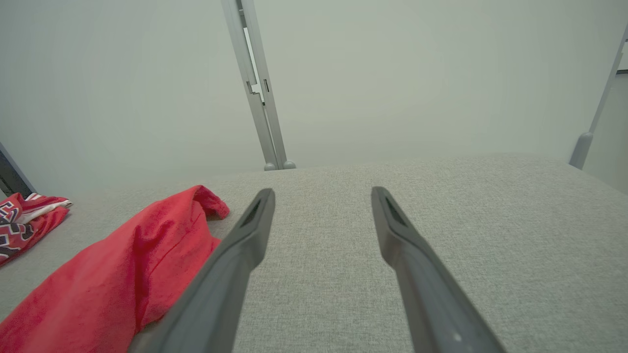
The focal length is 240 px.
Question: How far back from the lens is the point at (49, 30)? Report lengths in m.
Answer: 0.646 meters

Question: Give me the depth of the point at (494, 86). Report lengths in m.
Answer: 0.647 meters

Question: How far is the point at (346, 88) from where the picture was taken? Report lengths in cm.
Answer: 67.7 centimeters

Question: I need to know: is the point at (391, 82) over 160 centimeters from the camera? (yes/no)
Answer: no

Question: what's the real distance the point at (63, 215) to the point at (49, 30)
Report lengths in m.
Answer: 0.634 meters

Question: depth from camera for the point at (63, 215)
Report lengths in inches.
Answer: 16.0 inches

